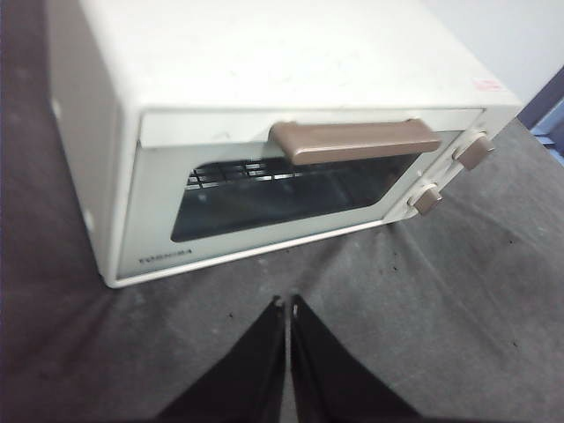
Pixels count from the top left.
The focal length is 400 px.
- How far is the oven seen at x=291, y=133 from where the picture was taken?
- 22.9 cm
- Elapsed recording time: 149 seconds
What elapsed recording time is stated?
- The stated elapsed recording time is 149 seconds.
- ok so point x=263, y=241 and point x=44, y=399, which one is further away from the camera in this shot
- point x=263, y=241
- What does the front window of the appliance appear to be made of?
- Glass or clear plastic.
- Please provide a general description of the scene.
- A white, box-shaped toaster oven with a brown handle and two brown knobs rests on a dark grey surface. The tip of a dark object, probably part of the gripper, is visible at the bottom edge of the view.
- Tell me how far it is between point x=207, y=269 and point x=263, y=241.
- 6.0 cm
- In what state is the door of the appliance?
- It is shut.
